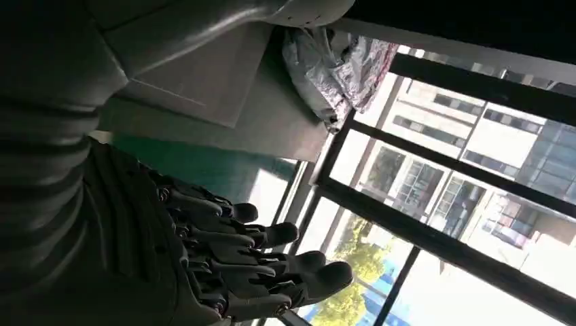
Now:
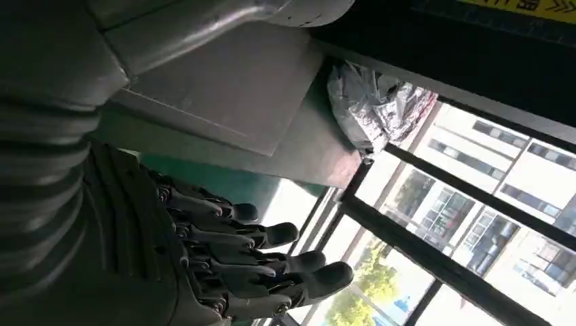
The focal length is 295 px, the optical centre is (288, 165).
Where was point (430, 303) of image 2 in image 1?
[410, 270]
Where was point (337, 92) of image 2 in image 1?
[293, 57]
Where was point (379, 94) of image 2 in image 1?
[333, 56]
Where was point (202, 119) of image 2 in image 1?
[155, 86]
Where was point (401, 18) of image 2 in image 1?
out of view
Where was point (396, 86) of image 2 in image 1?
[349, 47]
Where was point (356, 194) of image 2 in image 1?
[331, 175]
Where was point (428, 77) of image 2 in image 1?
[372, 22]
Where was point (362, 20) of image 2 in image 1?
out of view
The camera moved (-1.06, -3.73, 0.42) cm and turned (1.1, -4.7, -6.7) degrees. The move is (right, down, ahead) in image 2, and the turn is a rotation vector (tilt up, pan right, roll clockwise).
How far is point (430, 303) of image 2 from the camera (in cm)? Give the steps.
In image 1: (410, 270)
Lens distortion: small
With the camera's turn undone = (410, 270) rotated by (-1.1, 4.7, 6.7) degrees = (426, 296)
Parallax in y = 296 − 303 = -7 px, too small to triangulate
Depth ≈ 221.2 cm
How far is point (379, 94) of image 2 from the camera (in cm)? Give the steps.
In image 1: (333, 56)
Lens distortion: small
With the camera's turn undone = (333, 56) rotated by (-1.1, 4.7, 6.7) degrees = (370, 68)
Parallax in y = 68 − 94 = -26 px
Pixels from centre = 68 − 165 = -97 px
Depth = (focal length × move down − pixels from centre × move ahead) / parallax = (295 × (-3.73) − (-97) × 0.42) / (-26) = (-1100.35 − (-40.74)) / (-26) = -1059.61 / (-26) = 40.8 cm
